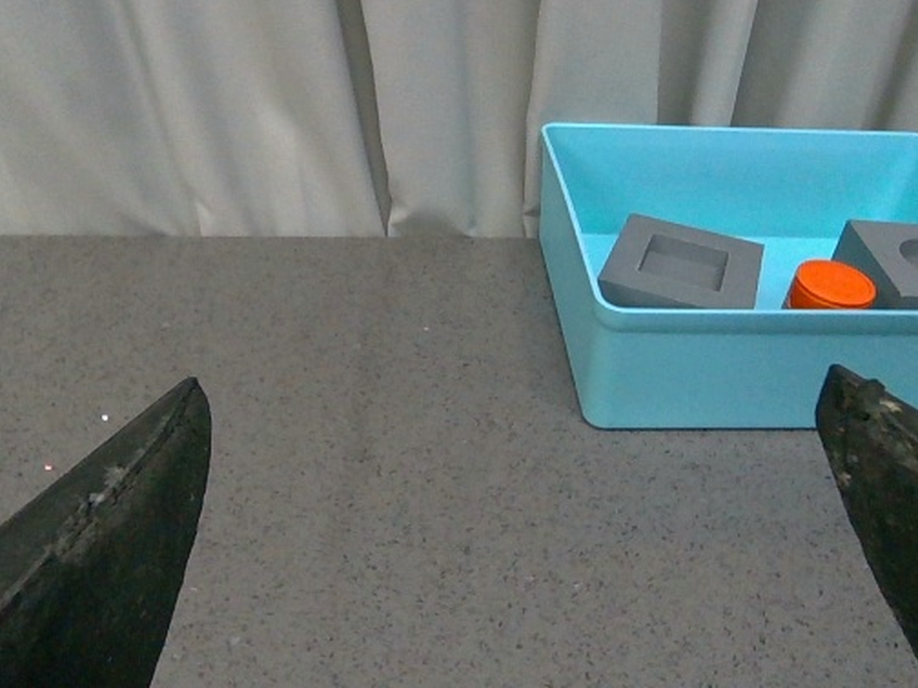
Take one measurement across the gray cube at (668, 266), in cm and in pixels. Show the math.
Physical size ~ 9.0 cm
Endpoints: (608, 257), (756, 280)
Apparent size = sqrt((756 - 608)**2 + (280 - 257)**2) = 150 px
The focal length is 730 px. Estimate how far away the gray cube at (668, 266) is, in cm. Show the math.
Distance = focal length * physical size / apparent size = 730 * 9.0 / 150 = 43.8 cm
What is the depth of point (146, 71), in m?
0.548
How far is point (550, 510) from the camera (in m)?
0.400
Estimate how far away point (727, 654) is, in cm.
33.5
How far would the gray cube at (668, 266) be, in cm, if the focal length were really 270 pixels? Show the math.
Distance = focal length * physical size / apparent size = 270 * 9.0 / 150 = 16.2 cm
